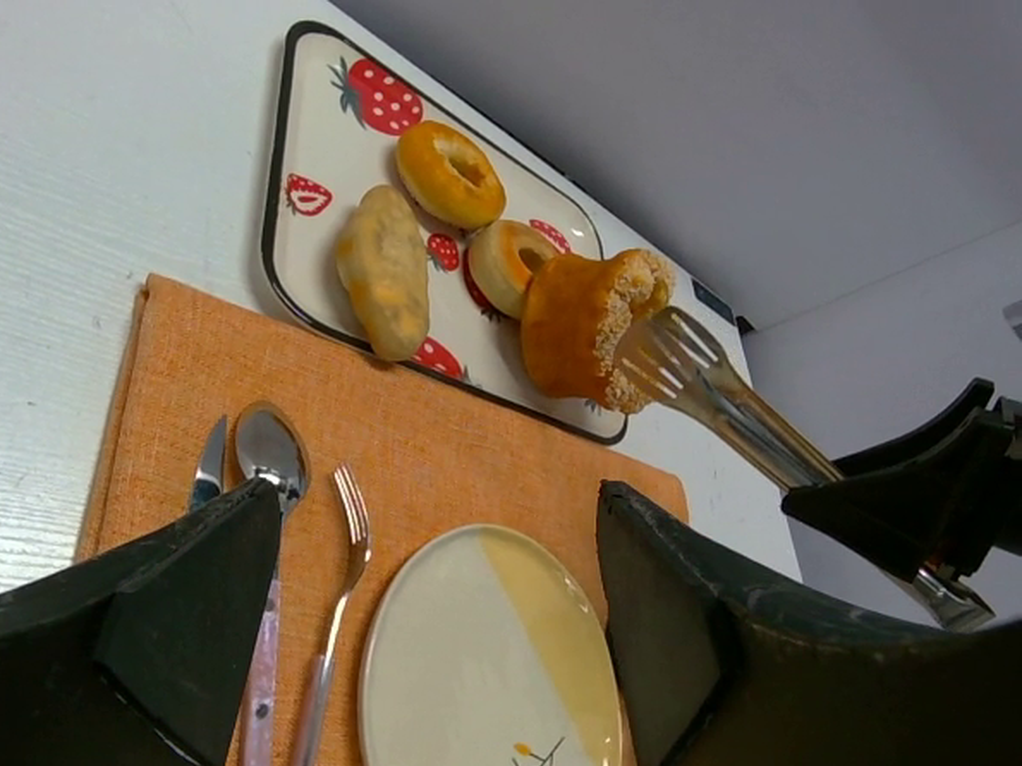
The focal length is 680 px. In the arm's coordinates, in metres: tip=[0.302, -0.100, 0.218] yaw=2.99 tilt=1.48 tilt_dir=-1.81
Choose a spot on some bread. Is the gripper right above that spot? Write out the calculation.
Bread: at (378, 249)
Where the gripper would land: (110, 646)
Error right in the picture ≈ 0.076 m
Error up in the picture ≈ 0.241 m
Picture right, in the arm's axes = (cos(yaw), sin(yaw)) = (cos(2.99), sin(2.99)) = (-0.989, 0.151)
Picture up, in the arm's axes = (-sin(yaw), cos(yaw)) = (-0.151, -0.989)
Move = error right × picture right + error up × picture up = 0.076 × (-0.989, 0.151) + 0.241 × (-0.151, -0.989) = (-0.112, -0.227) m
Target = tip + move = (0.302, -0.100) + (-0.112, -0.227) = (0.190, -0.327) m
Length of the move = √((-0.112)² + (-0.227)²) = 0.253 m
Lined up (within 0.02 m)? 0.253 ≥ 0.02, so no
